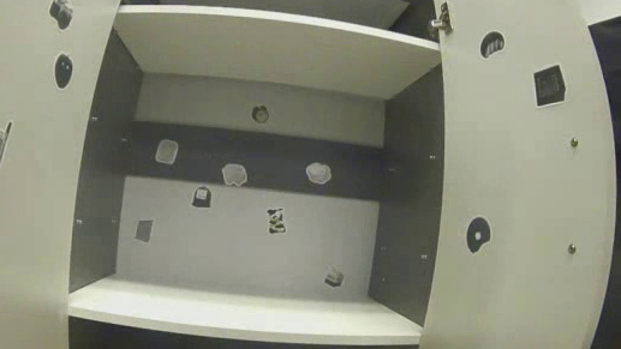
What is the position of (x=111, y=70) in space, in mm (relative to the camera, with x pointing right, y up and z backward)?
(-281, 182, -487)

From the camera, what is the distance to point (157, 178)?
0.65m

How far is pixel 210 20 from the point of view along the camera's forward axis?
47.7cm

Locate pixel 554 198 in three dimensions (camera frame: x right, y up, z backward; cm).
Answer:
(21.2, -1.6, -28.3)

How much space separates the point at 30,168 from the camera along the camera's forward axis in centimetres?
28.1

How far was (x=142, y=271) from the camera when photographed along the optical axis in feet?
2.03

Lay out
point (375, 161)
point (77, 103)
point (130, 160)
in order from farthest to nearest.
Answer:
point (375, 161) > point (130, 160) > point (77, 103)

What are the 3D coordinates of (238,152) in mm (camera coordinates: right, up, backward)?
(-129, 46, -687)

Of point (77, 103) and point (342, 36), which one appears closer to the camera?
point (77, 103)

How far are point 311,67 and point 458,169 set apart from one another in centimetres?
32.2

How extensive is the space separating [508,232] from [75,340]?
0.51 metres

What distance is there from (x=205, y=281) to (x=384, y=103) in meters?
0.52

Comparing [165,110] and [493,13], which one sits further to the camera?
[165,110]

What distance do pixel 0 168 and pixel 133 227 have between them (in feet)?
1.36

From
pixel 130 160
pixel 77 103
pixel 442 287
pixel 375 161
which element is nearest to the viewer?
pixel 77 103

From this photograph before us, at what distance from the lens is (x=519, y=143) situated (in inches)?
13.39

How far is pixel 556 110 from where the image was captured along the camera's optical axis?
0.949 feet

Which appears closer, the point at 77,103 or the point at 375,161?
the point at 77,103

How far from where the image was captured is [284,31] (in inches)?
20.11

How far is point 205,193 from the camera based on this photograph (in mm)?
664

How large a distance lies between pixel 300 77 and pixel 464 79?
321 mm

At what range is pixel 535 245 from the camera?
11.61 inches

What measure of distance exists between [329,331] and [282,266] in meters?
0.26
